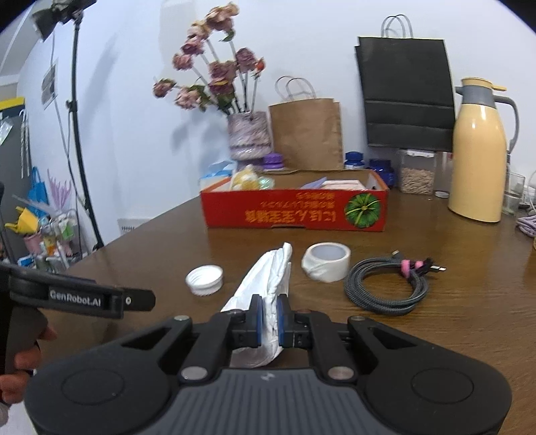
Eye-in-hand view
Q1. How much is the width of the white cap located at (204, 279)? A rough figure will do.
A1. 4 cm

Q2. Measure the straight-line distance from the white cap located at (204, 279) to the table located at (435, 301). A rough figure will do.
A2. 25 cm

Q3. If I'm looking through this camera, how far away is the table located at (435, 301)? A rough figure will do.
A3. 21 cm

